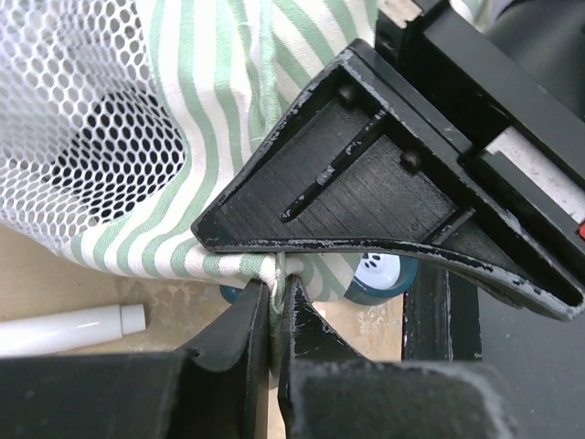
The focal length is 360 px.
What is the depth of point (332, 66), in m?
0.109
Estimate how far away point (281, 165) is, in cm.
12.4
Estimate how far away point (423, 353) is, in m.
0.430
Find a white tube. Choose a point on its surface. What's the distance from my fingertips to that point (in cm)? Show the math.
Where the fingertips would meet: pixel (278, 281), depth ≈ 14.8 cm
White tube: pixel (73, 326), depth ≈ 30.2 cm
Forward = object depth − fingertip depth = 30.2 − 14.8 = 15.4 cm
Right of the fingertips ≈ -18.5 cm
Down from the fingertips ≈ 6.5 cm
Distance = √(forward² + right² + down²) = √(15.4² + (-18.5)² + 6.5²) = 24.9 cm
